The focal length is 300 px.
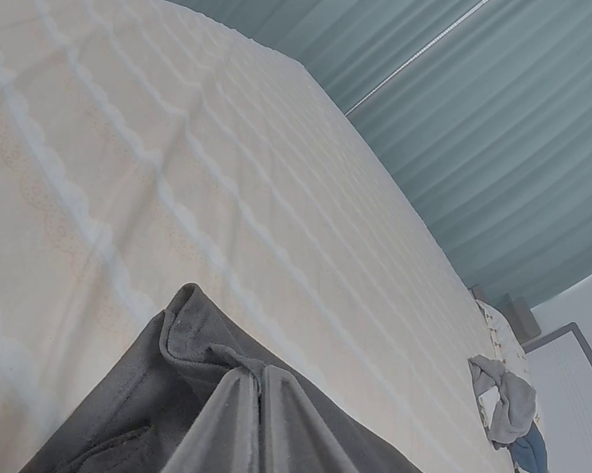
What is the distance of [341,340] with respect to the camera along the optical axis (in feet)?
0.998

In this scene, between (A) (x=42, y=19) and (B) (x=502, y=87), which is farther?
(B) (x=502, y=87)

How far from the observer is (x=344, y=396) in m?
0.260

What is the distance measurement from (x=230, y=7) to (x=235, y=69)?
4.840 feet

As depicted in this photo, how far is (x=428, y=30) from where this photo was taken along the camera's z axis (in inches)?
48.72

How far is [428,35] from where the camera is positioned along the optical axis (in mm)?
1250

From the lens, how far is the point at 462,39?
47.59 inches

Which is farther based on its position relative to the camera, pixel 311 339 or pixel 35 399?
pixel 311 339

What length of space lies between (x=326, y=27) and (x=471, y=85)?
79.9cm

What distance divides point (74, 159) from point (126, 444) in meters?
0.171

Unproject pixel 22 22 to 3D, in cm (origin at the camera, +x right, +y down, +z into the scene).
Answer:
(-24.1, -19.4, 15.7)

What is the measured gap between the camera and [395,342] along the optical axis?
40.7 centimetres

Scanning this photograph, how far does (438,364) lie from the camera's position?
50.7cm

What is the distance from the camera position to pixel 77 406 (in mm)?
101

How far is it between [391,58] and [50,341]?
5.495 feet

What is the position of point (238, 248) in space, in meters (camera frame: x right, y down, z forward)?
(-0.049, 0.011, 0.250)

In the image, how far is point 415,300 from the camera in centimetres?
58.2

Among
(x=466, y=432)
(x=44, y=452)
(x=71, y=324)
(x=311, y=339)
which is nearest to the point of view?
(x=44, y=452)

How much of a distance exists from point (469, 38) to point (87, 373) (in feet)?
5.865

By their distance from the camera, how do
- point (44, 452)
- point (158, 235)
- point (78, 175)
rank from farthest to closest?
point (158, 235) → point (78, 175) → point (44, 452)

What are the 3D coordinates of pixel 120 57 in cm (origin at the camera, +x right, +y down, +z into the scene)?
(-18.4, -19.2, 25.0)

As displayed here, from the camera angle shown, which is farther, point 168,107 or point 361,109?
point 361,109

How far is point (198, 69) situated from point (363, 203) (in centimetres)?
43.4
